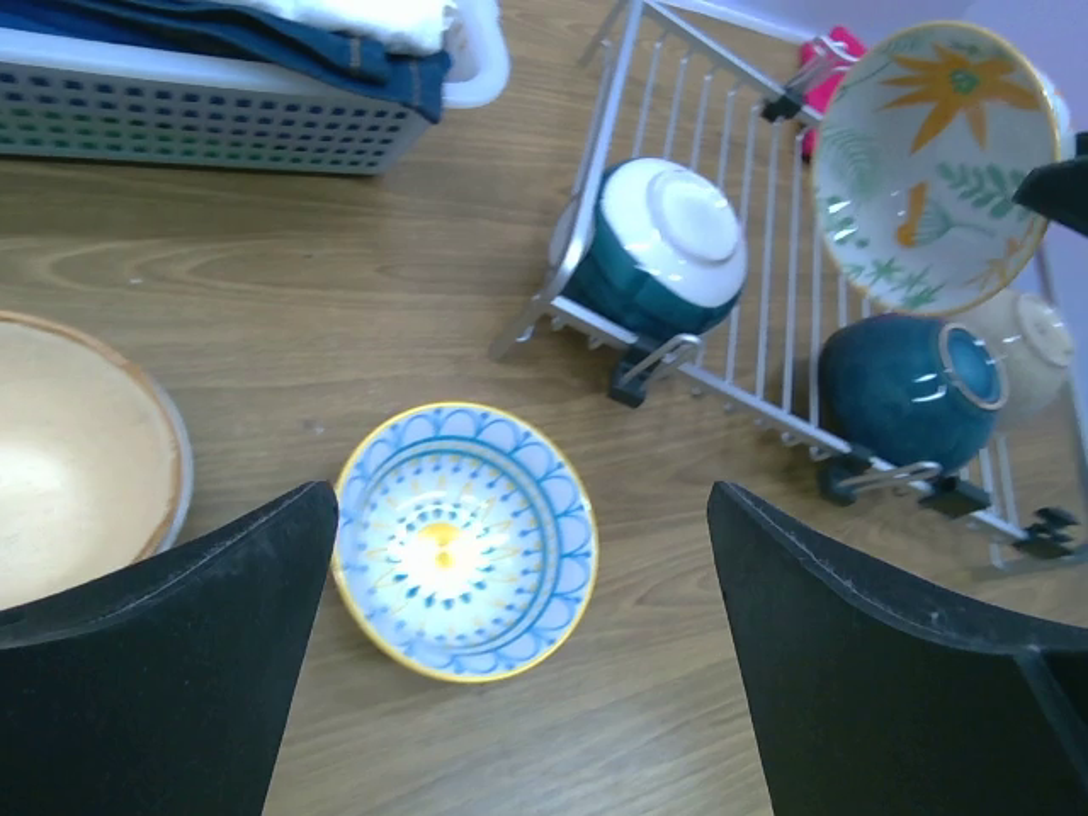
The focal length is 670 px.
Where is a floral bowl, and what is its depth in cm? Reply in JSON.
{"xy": [466, 539], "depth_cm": 33.0}
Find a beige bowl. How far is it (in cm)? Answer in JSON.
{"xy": [96, 459], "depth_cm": 25.1}
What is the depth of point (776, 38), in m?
0.698
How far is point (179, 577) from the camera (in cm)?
9.1
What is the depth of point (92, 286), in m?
0.310
